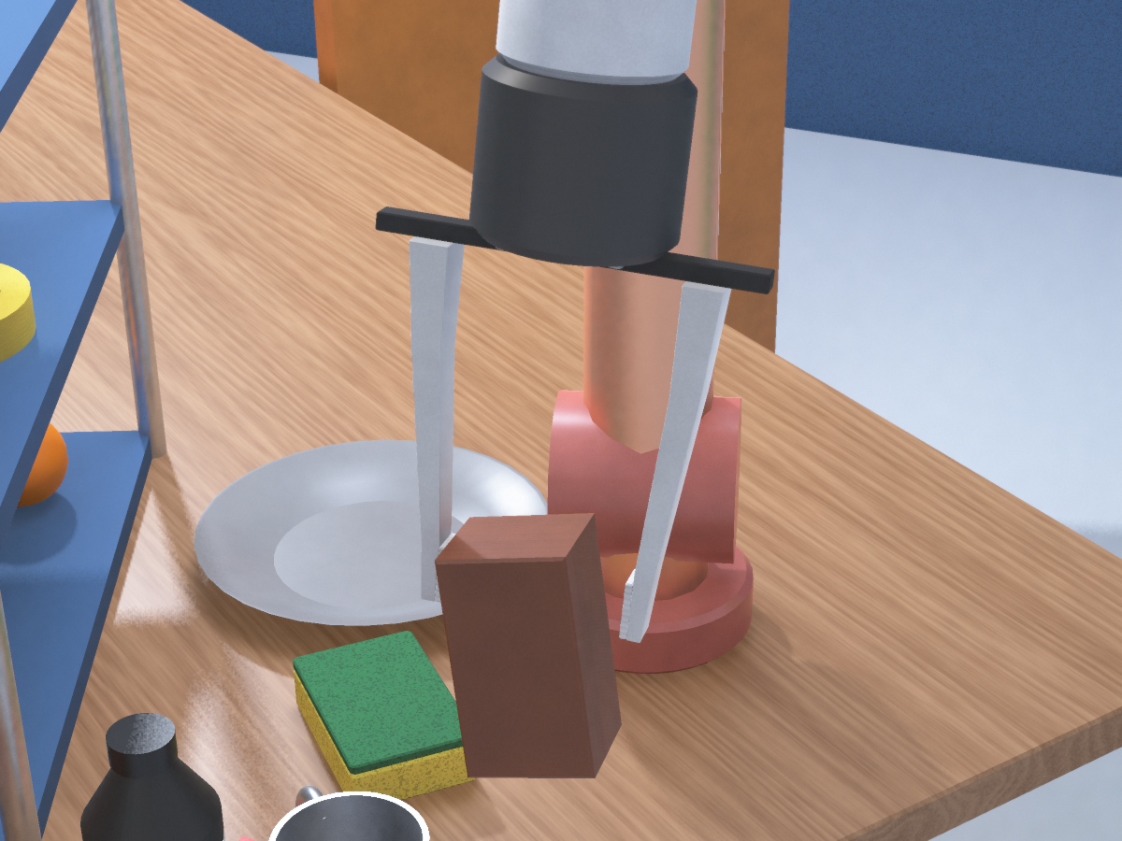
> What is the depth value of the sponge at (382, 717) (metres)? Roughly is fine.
About 1.1 m.
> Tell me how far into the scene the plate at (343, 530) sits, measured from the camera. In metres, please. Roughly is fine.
About 1.3 m.
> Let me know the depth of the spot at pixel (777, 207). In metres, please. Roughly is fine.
About 2.5 m.
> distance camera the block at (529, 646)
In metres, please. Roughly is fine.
About 0.7 m.
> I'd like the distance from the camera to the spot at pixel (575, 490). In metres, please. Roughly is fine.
About 1.2 m.
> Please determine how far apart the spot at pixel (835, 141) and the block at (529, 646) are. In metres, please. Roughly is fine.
About 3.4 m.
